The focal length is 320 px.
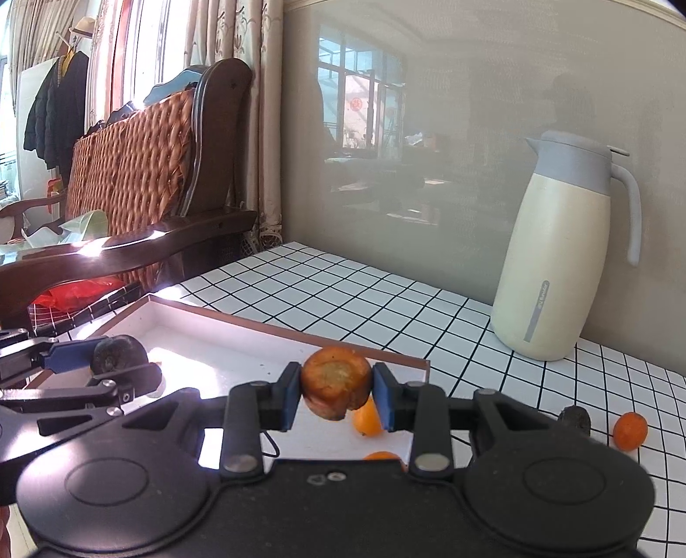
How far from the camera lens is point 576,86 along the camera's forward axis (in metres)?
0.314

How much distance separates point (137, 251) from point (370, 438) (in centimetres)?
45.1

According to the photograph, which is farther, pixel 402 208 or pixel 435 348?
pixel 402 208

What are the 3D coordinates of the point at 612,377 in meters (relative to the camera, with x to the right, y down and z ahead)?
(0.356, 0.123, 0.305)

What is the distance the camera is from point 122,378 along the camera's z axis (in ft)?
0.474

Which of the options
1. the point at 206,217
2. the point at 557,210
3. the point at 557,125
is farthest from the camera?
the point at 206,217

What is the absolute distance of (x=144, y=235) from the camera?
1.575ft

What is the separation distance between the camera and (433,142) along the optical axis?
480 mm

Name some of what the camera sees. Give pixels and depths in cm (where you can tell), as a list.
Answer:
- brownish-orange fruit (337, 383): 11.8 cm
- checked tablecloth (346, 293): 48.3 cm
- small dark fruit (575, 420)
- cream thermos jug (560, 258): 30.0 cm
- orange fruit (630, 429)

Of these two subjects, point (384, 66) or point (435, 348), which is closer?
point (435, 348)

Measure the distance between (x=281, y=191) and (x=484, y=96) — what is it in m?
0.466

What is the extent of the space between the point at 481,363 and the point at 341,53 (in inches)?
22.62

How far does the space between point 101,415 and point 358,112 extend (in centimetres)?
58.3

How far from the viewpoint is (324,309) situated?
1.442 feet

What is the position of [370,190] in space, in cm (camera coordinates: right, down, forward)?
(5.1, -16.0, 57.8)

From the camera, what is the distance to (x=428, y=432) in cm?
6.7

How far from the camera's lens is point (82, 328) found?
0.334m

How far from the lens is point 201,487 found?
1.75 inches
